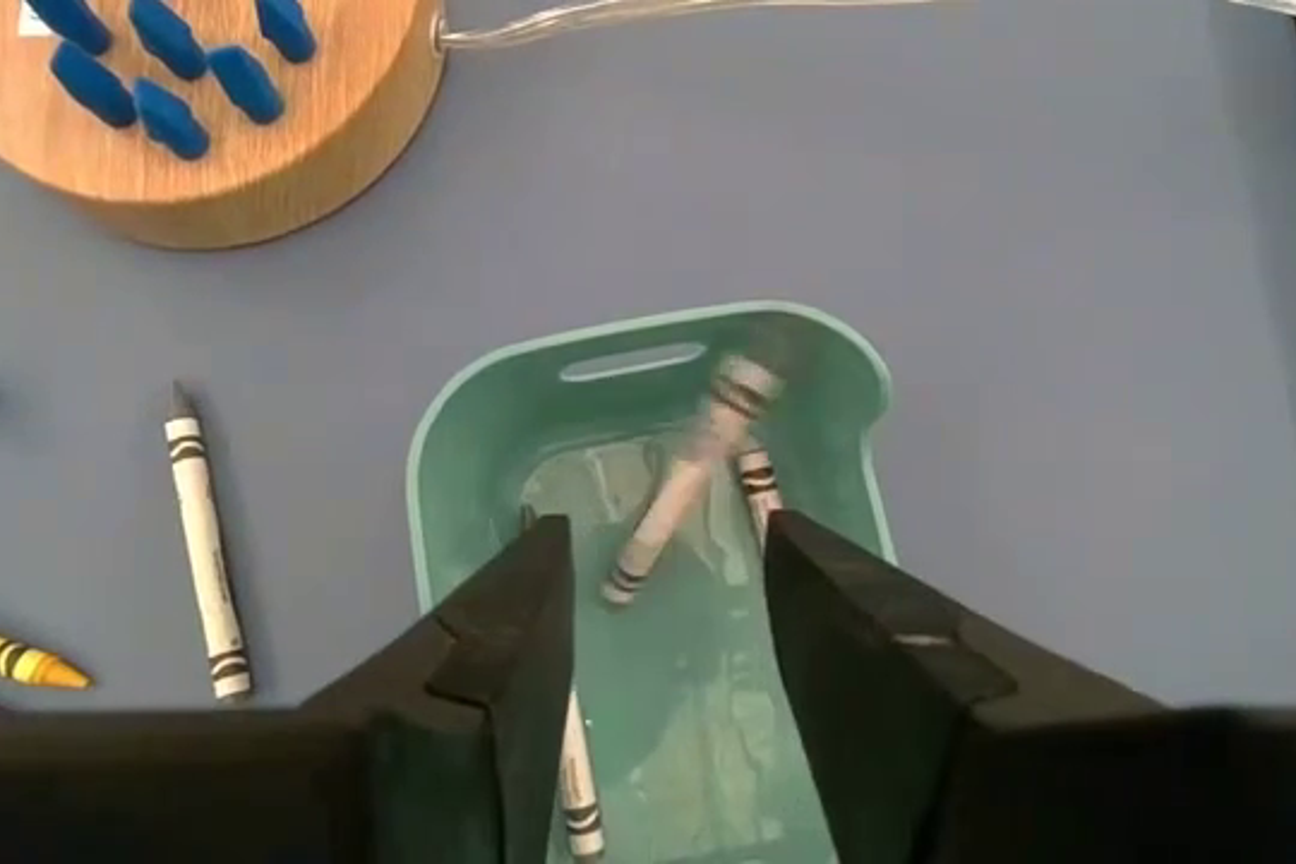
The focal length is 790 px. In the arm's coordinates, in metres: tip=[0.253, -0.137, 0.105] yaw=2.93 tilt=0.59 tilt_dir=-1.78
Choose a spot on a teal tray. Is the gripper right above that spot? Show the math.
Teal tray: at (457, 416)
Spot straight below the gripper: (634, 591)
Offset right in the image ≈ -0.042 m
Offset up in the image ≈ 0.037 m
Image right, in the arm's axes = (cos(yaw), sin(yaw)) = (cos(2.93), sin(2.93)) = (-0.978, 0.210)
Image up, in the arm's axes = (-sin(yaw), cos(yaw)) = (-0.210, -0.978)
Move = offset right · image right + offset up · image up = -0.042 · (-0.978, 0.210) + 0.037 · (-0.210, -0.978) = (0.033, -0.045) m
Goal = tip + move = (0.253, -0.137) + (0.033, -0.045) = (0.286, -0.182) m
Length of the move = √(0.033² + (-0.045)²) = 0.056 m
Lined up (within 0.02 m)? 0.056 ≥ 0.02, so no
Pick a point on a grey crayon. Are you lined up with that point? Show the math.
Grey crayon: at (673, 490)
Spot straight below the gripper: (634, 591)
Offset right in the image ≈ 0.011 m
Offset up in the image ≈ 0.027 m
Image right, in the arm's axes = (cos(yaw), sin(yaw)) = (cos(2.93), sin(2.93)) = (-0.978, 0.210)
Image up, in the arm's axes = (-sin(yaw), cos(yaw)) = (-0.210, -0.978)
Move = offset right · image right + offset up · image up = 0.011 · (-0.978, 0.210) + 0.027 · (-0.210, -0.978) = (-0.016, -0.024) m
Goal = tip + move = (0.253, -0.137) + (-0.016, -0.024) = (0.237, -0.161) m
Length of the move = √((-0.016)² + (-0.024)²) = 0.029 m
Lined up (within 0.02 m)? 0.029 ≥ 0.02, so no
